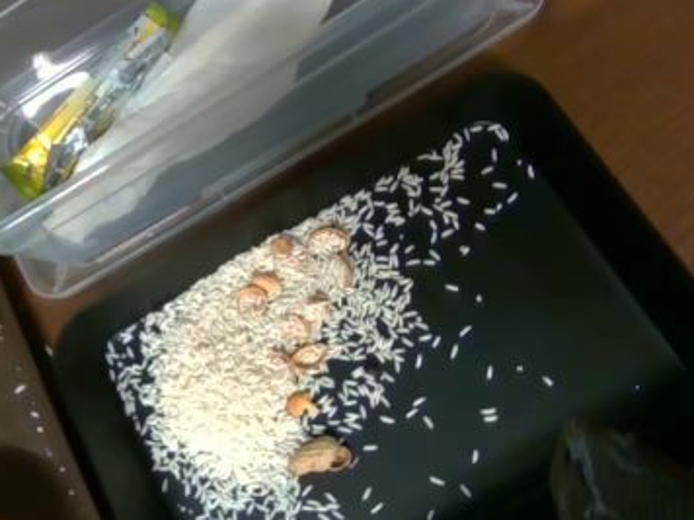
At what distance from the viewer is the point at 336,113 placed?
1.108ft

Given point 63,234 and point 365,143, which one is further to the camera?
point 365,143

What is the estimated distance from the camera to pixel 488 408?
319mm

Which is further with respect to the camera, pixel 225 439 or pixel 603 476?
pixel 225 439

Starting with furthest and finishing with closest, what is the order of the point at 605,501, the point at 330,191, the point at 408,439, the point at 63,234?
the point at 330,191 > the point at 408,439 > the point at 63,234 > the point at 605,501

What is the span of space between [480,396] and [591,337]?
0.06 metres

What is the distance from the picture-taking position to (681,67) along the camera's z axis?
0.35m

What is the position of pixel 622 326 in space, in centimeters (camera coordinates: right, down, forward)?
(12.7, 3.1, 32.4)

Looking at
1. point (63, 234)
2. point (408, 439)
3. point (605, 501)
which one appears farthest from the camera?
point (408, 439)

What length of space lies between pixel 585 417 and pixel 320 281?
138 millimetres

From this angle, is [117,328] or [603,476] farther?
[117,328]

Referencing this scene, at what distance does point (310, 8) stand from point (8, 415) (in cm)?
27.7

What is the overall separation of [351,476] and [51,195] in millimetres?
193

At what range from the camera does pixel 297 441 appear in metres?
0.32

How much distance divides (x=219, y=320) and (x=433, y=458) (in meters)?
0.12

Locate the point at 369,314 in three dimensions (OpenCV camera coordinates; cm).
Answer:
(1.0, 2.7, 32.8)

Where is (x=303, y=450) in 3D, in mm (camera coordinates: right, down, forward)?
(-23, 94, 317)

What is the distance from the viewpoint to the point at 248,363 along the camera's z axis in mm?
326

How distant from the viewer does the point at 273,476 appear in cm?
31.6

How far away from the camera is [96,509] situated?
0.31 metres

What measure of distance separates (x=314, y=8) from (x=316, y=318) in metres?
0.16

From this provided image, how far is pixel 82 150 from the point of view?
32.7 centimetres

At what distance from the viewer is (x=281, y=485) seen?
0.32 metres
